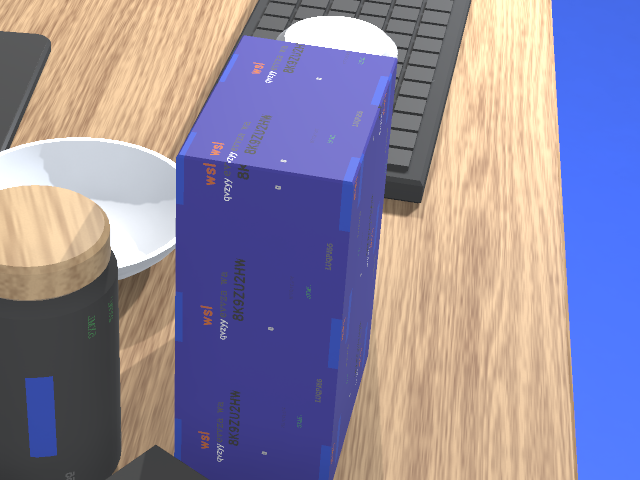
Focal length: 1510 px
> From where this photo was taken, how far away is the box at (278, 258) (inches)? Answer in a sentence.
The camera is 21.4 in from the box at (278, 258).
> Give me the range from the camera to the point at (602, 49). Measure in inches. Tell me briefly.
Depth: 105.5 in.
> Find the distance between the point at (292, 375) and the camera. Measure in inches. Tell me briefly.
Close to 22.5 in.
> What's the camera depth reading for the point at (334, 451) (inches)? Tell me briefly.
Around 23.8 in.
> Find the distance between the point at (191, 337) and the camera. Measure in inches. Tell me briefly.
Depth: 22.5 in.
